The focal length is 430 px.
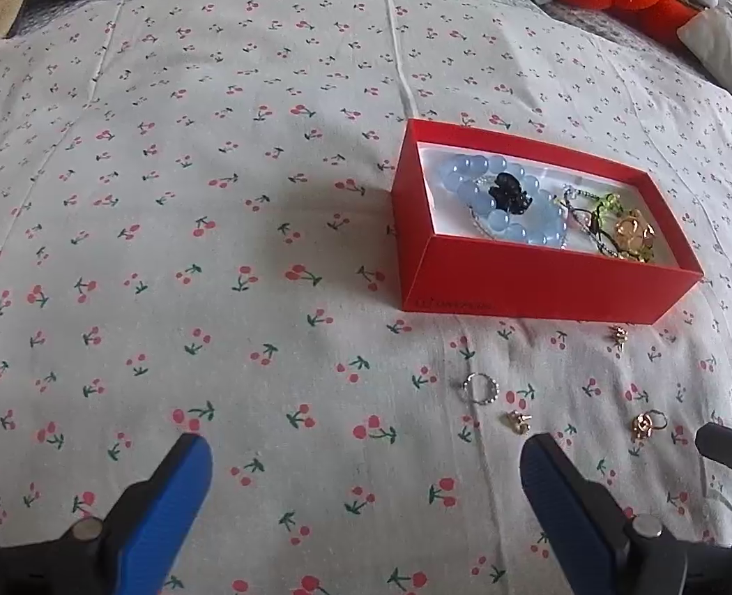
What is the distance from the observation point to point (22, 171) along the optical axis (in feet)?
0.82

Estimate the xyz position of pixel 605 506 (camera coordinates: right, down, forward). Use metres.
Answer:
(0.050, 0.042, 0.071)

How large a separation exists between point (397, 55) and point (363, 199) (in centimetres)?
20.5

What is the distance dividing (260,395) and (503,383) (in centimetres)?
11.6

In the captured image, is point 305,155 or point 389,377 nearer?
point 389,377

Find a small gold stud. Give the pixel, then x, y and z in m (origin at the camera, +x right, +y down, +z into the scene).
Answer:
(516, 421), at (0.072, 0.058, 0.190)

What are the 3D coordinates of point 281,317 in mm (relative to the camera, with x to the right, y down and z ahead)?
(-40, 9, 199)

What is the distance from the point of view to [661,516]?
6.36 inches

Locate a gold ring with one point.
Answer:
(645, 425)

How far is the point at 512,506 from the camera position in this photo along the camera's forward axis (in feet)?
0.54

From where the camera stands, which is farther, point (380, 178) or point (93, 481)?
point (380, 178)

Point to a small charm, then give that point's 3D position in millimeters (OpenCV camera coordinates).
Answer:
(617, 335), at (149, 20, 223)

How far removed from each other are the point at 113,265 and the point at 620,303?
287 mm

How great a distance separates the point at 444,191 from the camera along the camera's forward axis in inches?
8.64

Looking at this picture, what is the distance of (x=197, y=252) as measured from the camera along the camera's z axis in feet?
0.70

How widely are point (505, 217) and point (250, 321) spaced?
135 millimetres

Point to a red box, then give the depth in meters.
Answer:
(521,287), 0.203 meters

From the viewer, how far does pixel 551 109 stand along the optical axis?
1.174ft

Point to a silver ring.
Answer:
(481, 388)

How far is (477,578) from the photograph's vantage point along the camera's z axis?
0.14 meters

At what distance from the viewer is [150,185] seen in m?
0.24

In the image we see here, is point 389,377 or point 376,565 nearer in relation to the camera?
point 376,565
